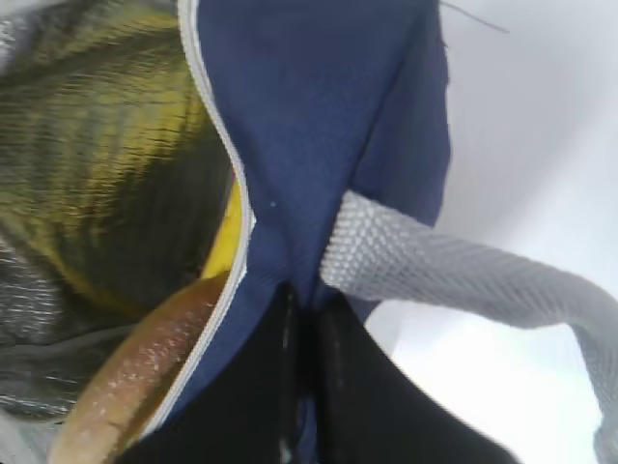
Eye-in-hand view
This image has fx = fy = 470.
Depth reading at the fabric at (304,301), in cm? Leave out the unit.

10.6

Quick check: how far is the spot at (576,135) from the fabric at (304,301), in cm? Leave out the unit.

28.2

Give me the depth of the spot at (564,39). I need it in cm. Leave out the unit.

32.4

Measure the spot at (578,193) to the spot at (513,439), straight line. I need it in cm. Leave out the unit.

16.5

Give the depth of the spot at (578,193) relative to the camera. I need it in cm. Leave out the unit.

31.0

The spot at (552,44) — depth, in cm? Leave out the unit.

32.7

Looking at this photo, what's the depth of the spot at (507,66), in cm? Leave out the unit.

33.8

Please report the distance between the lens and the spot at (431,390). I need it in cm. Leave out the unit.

33.5

